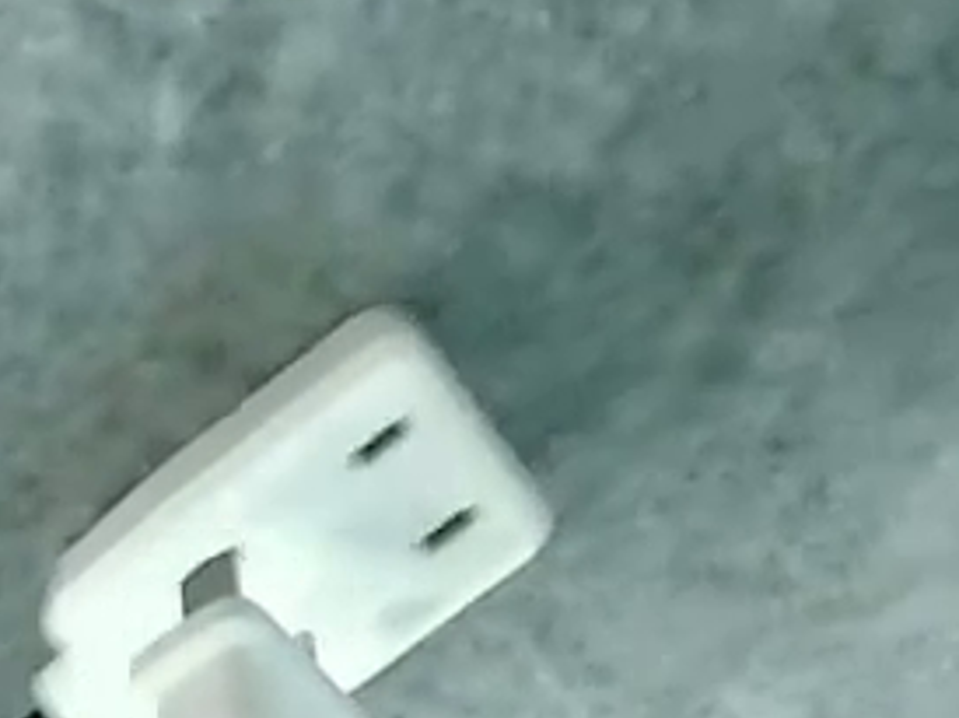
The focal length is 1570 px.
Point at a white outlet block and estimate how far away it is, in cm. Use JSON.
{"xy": [365, 495], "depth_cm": 16.3}
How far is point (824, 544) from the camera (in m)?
0.193
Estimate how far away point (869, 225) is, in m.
0.179
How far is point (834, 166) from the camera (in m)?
0.176
